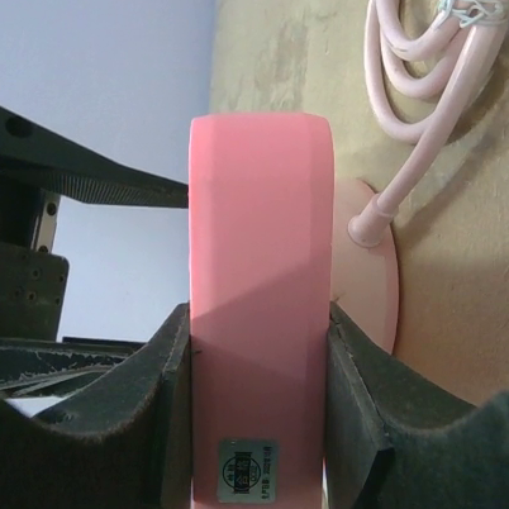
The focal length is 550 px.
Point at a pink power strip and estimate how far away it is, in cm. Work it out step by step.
Location: (261, 155)
Edge pixels: (191, 314), (328, 314)
Apparent size = 328 − 191 = 137 px
True size ≈ 2.9 cm
Distance from the camera = focal length × true size ÷ apparent size = 550 × 2.9 ÷ 137 = 11.6 cm
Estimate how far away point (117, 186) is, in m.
0.21
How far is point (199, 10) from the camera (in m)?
0.72
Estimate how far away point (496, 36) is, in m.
0.15
